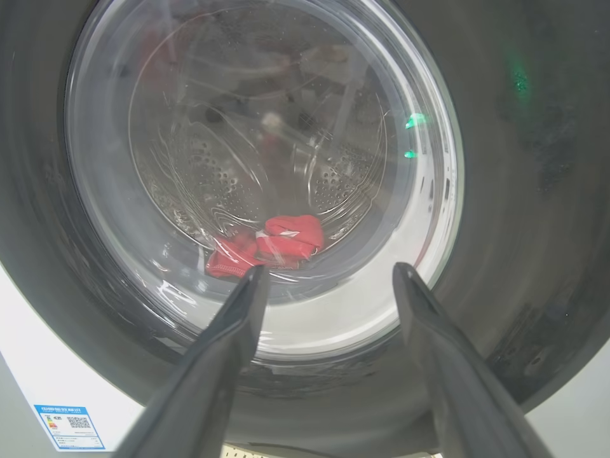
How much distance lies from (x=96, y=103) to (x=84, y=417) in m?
0.41

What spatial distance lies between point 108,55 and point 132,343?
0.27 meters

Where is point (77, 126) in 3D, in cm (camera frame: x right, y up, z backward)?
(-20.0, 9.0, -28.5)

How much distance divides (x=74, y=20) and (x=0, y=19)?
45 mm

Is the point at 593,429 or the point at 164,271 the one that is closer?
the point at 164,271

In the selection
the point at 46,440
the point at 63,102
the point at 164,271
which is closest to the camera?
the point at 63,102

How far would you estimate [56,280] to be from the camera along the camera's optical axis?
0.965 ft

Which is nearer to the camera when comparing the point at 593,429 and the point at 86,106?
the point at 86,106

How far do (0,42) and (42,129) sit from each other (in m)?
0.07

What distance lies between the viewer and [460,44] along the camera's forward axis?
218mm

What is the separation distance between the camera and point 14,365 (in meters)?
0.38

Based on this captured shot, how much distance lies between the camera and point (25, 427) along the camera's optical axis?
47.7 cm

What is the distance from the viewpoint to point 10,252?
0.882ft

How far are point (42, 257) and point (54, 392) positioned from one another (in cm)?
23.3

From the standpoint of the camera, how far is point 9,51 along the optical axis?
0.725 feet

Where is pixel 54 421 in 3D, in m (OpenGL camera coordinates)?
(-0.346, -0.266, -0.424)

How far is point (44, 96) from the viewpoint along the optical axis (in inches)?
10.04

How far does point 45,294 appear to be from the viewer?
0.968 ft

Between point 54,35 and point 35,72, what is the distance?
0.103 feet

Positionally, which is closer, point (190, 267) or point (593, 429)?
point (190, 267)

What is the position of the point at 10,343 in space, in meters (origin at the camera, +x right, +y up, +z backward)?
(-0.340, -0.132, -0.361)

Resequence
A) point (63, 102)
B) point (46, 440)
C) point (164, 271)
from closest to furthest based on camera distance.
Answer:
point (63, 102) < point (164, 271) < point (46, 440)

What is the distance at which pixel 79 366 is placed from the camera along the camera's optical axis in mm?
380
